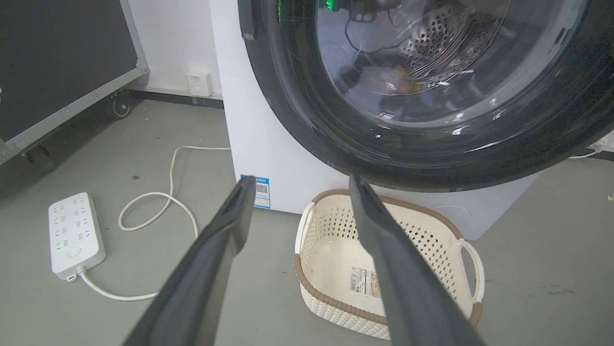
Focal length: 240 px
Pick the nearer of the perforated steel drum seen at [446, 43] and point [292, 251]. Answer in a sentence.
Between the perforated steel drum seen at [446, 43] and point [292, 251], the lens is nearest to the perforated steel drum seen at [446, 43].

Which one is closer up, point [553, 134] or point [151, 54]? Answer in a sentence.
Between point [553, 134] and point [151, 54], the lens is nearest to point [553, 134].

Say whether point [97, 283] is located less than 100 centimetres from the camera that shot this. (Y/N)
Y

